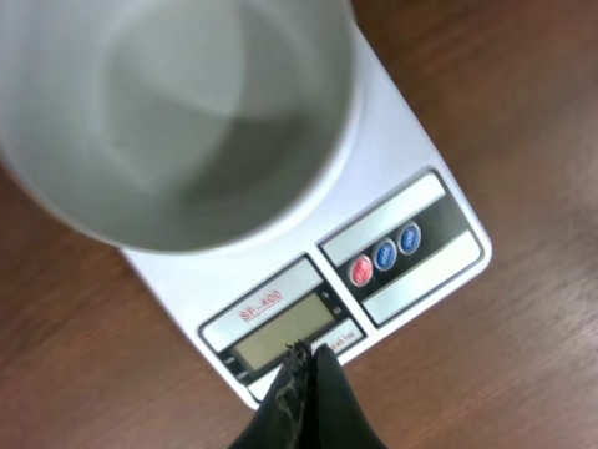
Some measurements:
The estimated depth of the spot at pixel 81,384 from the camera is 9.2 in.
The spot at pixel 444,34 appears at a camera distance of 8.1 in.
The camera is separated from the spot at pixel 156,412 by 9.2 in.
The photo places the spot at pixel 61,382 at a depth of 9.2 in.
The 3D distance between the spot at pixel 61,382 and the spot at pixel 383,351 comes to 7.2 in.
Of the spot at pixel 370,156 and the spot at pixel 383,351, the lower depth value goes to the spot at pixel 370,156.
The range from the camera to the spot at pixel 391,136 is 7.5 in.
